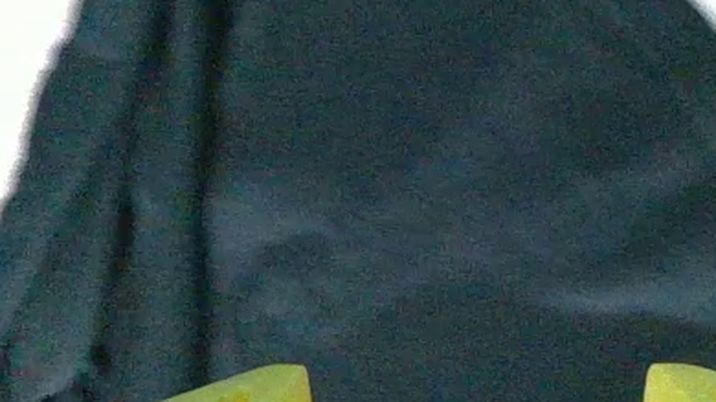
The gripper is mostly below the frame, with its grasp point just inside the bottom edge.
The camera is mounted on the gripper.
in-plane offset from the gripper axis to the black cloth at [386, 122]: left by 3.2 cm, then down by 4.3 cm
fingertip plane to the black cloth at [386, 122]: 17.5 cm
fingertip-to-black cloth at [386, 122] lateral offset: left by 3.2 cm
